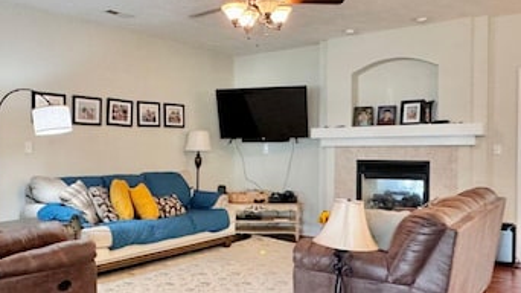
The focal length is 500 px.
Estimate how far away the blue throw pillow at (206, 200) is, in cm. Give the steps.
Edges: (189, 199), (218, 201)
Actual size ~ 36.1 cm
Size in the image = sqrt((218 - 189)**2 + (201 - 199)**2) = 29 px
Distance from the camera = focal length * actual size / size in the image = 500 * 36.1 / 29 = 622.4 cm
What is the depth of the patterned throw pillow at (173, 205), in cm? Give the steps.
Edges: (157, 207), (186, 207)
Actual size ~ 32.8 cm
Size in the image = 186 - 157 = 29 px
Distance from the camera = focal length * actual size / size in the image = 500 * 32.8 / 29 = 565.5 cm
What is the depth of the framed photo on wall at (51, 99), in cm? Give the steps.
Edges: (31, 100), (66, 100)
Actual size ~ 37.3 cm
Size in the image = 66 - 31 = 35 px
Distance from the camera = focal length * actual size / size in the image = 500 * 37.3 / 35 = 532.9 cm
